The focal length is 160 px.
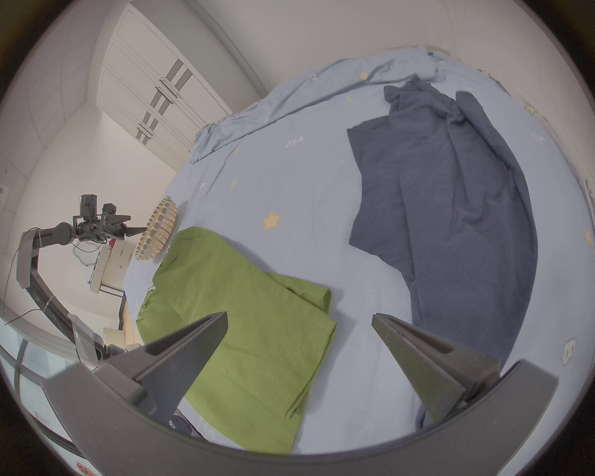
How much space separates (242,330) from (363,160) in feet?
1.028

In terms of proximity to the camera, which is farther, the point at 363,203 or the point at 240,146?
the point at 240,146

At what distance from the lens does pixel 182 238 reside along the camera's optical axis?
0.372 meters

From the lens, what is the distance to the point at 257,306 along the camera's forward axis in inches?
7.67

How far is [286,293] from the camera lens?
0.183 metres

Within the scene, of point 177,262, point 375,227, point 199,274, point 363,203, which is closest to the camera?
point 375,227

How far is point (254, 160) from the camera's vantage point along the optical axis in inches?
16.65

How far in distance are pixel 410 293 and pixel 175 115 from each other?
1960mm

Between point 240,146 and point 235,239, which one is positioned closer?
point 235,239

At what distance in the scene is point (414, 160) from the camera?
185mm

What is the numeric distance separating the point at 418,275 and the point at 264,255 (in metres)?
0.204

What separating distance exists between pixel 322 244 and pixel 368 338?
0.123 metres

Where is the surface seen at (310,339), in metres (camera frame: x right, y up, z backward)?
(0.013, -0.105, -0.151)

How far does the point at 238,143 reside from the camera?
23.23 inches

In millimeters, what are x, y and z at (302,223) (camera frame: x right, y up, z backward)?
(7, 23, -241)

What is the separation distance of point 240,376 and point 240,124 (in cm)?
85.7

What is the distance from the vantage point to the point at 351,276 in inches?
6.83

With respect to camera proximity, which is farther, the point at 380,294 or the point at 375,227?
the point at 375,227

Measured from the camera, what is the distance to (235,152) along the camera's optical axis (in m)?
0.546

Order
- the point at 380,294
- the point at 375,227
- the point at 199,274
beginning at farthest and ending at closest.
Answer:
the point at 199,274, the point at 375,227, the point at 380,294

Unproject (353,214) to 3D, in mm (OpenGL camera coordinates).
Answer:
(75, 33, -208)

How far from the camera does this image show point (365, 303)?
0.153 m

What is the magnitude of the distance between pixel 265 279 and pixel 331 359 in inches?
4.89
